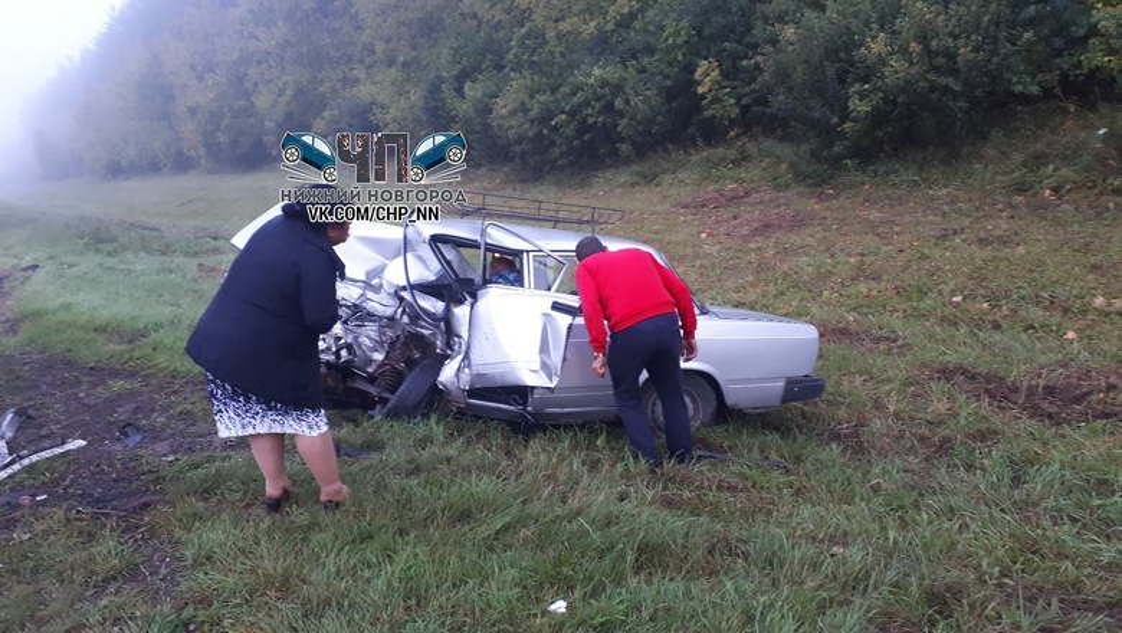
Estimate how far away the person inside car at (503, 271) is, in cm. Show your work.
Edge pixels: (487, 279), (523, 279)
True size ~ 22.6 cm
Size in the image = 523 - 487 = 36 px
Focal length ~ 840 px
Distance from the camera = focal length * true size / size in the image = 840 * 22.6 / 36 = 527.3 cm
